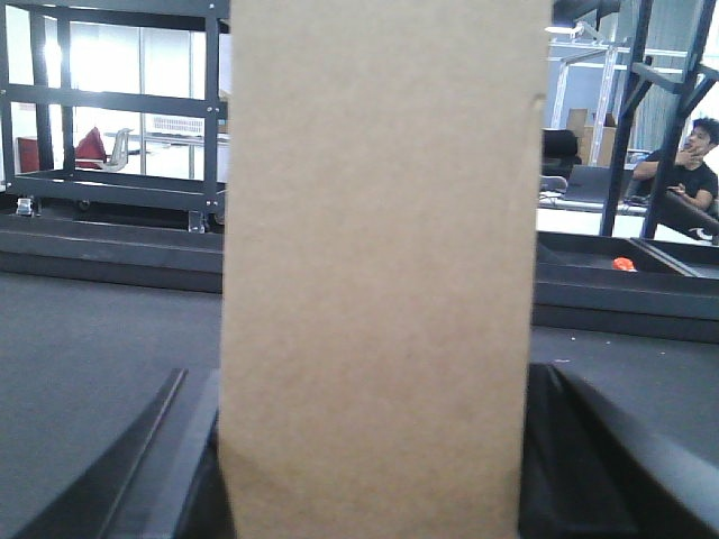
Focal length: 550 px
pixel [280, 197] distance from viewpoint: 91 mm
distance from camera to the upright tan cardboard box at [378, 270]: 92 mm
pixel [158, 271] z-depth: 1063 mm
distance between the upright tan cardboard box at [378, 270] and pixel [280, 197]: 20 mm
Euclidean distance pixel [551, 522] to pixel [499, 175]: 52 mm
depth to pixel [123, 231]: 1157 mm
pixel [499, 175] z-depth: 91 mm
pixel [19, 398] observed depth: 654 mm
